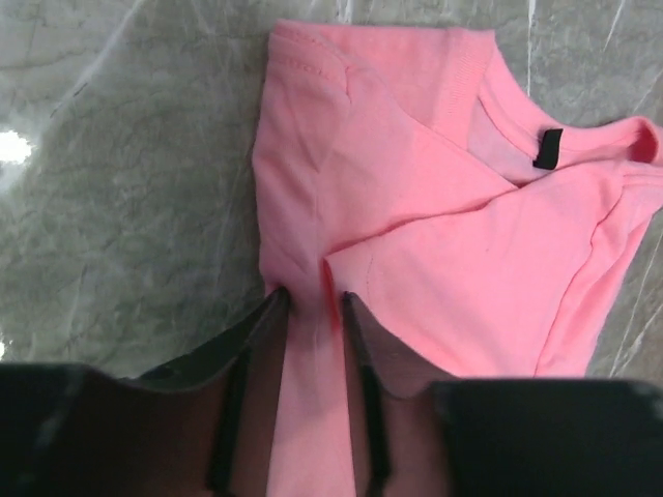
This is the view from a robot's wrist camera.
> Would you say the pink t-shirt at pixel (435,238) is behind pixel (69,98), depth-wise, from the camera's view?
yes
